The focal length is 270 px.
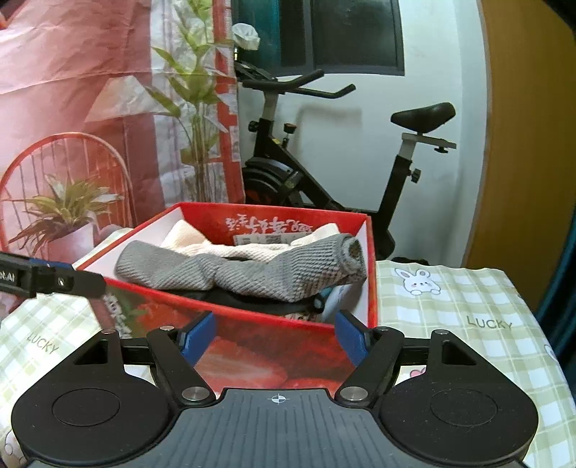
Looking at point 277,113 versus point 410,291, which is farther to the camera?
point 277,113

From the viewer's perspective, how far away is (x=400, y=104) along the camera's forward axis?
3.233 feet

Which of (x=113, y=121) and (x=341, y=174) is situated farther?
(x=341, y=174)

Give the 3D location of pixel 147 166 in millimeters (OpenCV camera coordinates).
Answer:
(-387, -256, 714)

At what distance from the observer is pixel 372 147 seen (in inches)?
44.78

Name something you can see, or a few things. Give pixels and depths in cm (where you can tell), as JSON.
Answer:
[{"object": "exercise bike", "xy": [324, 187]}, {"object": "cream cloth", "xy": [187, 237], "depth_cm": 38.2}, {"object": "box", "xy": [370, 273], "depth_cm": 23.0}, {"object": "red printed backdrop", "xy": [90, 108], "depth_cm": 49.1}, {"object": "grey cloth", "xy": [244, 270], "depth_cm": 26.2}]

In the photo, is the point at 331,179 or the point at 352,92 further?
the point at 331,179

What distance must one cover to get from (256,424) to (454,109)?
97.0 cm

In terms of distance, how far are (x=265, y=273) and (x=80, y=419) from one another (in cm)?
21.7

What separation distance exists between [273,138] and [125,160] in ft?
2.116

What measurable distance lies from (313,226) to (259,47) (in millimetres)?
1508

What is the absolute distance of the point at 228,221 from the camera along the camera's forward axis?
0.417 m

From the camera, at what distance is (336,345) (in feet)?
0.565

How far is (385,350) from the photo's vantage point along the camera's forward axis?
0.078 metres

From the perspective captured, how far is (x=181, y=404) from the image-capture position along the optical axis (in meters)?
0.052

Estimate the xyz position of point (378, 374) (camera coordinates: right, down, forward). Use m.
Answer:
(0.027, 0.032, 0.062)

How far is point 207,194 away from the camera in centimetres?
95.9

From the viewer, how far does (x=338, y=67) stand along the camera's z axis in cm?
113.2
